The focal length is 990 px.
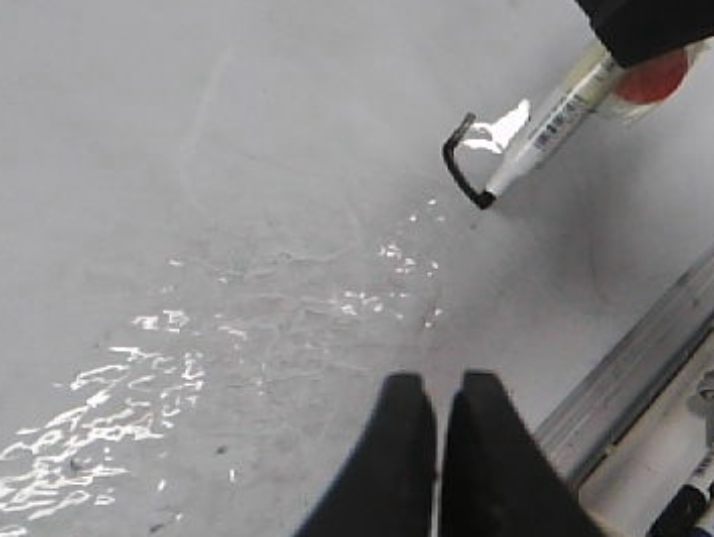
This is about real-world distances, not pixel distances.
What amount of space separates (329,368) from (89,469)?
7.5 cm

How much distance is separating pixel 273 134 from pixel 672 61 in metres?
0.132

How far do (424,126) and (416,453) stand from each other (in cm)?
26.7

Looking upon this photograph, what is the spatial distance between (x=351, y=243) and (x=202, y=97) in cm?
6.6

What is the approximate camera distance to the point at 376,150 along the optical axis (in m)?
0.339

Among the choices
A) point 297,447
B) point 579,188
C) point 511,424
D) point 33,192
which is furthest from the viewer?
point 579,188

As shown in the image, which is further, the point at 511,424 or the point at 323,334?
the point at 323,334

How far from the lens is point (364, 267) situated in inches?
12.87

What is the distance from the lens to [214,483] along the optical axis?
28.8 centimetres

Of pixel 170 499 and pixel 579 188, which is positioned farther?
pixel 579 188

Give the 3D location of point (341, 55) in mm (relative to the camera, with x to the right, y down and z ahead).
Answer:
(-5, -74, 340)

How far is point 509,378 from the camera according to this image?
1.135 ft

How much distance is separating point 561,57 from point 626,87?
0.259ft

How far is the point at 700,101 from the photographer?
1.414 feet

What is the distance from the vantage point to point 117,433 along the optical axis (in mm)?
278

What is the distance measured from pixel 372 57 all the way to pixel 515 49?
0.068 metres

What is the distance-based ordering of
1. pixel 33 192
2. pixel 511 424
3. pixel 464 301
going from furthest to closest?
pixel 464 301 > pixel 33 192 > pixel 511 424

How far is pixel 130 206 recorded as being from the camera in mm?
292

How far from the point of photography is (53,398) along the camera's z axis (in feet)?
0.892

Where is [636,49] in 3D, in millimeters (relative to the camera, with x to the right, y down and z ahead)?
(85, -67, 294)

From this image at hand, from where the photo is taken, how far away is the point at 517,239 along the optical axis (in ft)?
1.185

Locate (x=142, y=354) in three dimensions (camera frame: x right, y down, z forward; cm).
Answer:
(-5.9, 2.3, 28.5)

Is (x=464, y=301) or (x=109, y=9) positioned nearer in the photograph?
(x=109, y=9)
